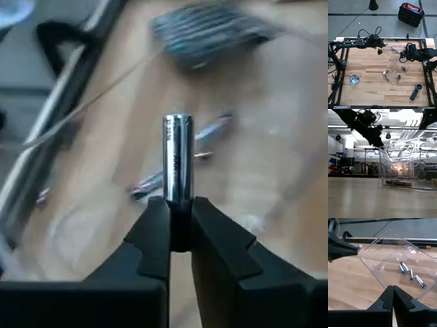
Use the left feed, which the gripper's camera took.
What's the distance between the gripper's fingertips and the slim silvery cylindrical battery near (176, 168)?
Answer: 1.9 cm.
